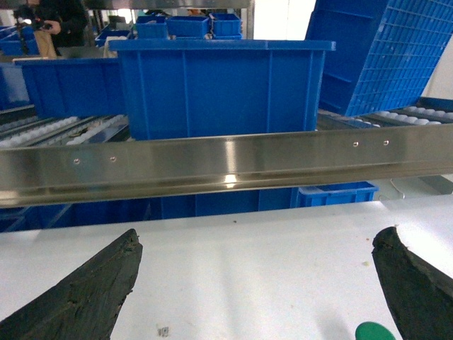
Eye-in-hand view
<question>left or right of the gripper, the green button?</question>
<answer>right</answer>
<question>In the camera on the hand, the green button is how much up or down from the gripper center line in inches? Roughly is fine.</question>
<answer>8 inches down</answer>
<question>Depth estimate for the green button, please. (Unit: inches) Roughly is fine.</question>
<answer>roughly 11 inches</answer>
